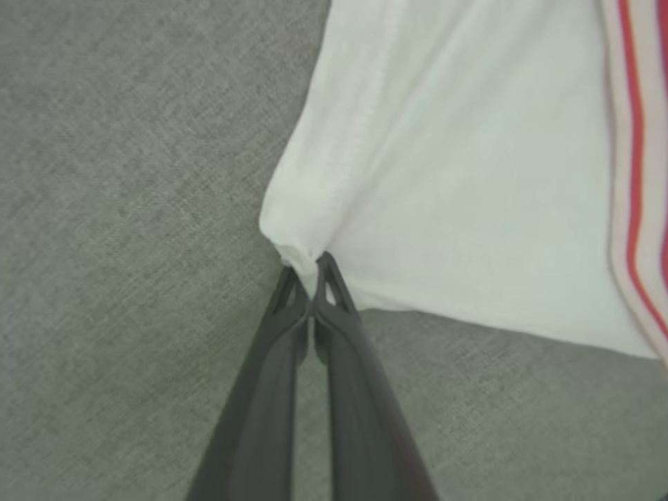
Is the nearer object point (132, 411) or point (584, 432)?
point (132, 411)

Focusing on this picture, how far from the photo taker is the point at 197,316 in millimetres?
91

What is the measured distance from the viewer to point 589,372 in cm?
11.6

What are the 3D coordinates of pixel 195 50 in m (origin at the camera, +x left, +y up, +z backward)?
(0.033, 0.049, -0.077)

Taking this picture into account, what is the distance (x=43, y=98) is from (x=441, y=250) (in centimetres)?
11.3

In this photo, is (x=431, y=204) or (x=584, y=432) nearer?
(x=431, y=204)

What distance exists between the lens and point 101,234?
3.23 inches

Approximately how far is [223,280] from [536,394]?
0.105 metres

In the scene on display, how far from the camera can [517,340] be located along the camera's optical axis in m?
0.112

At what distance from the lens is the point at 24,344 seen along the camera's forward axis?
8.5cm

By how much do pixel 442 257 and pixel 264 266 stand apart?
0.052 metres

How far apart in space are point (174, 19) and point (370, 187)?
0.064 metres

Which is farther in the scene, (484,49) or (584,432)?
(584,432)

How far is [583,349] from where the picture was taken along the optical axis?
0.382ft

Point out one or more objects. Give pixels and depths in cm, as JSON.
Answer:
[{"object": "white sleeve", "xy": [465, 209], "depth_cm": 10.1}]

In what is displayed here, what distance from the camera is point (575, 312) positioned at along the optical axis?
0.376 ft

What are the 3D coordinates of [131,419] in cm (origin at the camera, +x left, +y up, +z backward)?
(6.0, -5.0, -9.4)

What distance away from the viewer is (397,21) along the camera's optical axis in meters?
0.086
